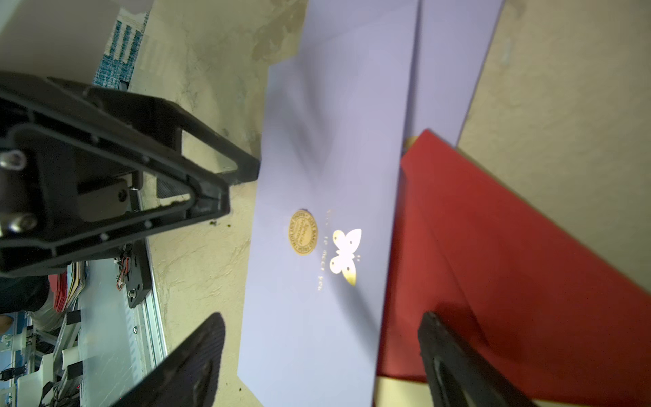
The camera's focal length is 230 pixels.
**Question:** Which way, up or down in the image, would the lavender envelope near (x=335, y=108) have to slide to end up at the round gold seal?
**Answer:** down

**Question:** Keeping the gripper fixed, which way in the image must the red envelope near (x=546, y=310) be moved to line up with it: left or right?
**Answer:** left

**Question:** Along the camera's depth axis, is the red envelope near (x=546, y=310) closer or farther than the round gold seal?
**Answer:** closer

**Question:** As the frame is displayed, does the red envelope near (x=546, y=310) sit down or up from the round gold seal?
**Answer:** down

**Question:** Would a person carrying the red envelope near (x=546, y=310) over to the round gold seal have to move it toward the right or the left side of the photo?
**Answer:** left

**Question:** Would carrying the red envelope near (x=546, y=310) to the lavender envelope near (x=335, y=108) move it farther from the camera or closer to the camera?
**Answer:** farther

